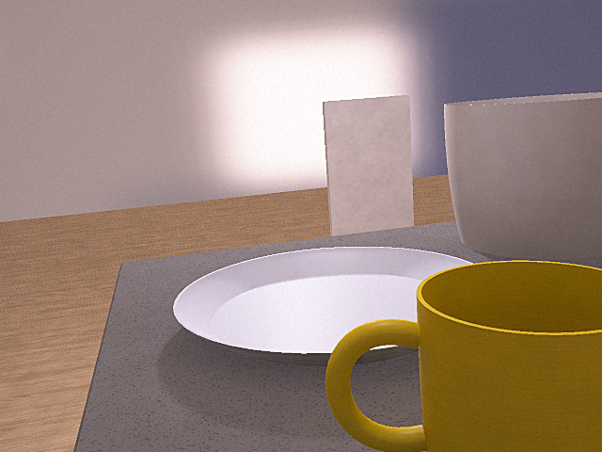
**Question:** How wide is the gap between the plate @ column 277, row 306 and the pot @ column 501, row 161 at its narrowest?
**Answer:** Approximately 3.1 inches.

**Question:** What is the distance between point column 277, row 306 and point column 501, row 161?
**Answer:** Approximately 9.2 inches.

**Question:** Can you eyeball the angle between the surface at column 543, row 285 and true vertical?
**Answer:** Approximately 0°.

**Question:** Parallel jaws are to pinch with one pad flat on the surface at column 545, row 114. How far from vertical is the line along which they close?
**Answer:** Approximately 90°.

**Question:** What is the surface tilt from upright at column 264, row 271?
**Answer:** Approximately 54°.

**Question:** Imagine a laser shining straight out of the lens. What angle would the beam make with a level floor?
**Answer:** Approximately 12°.

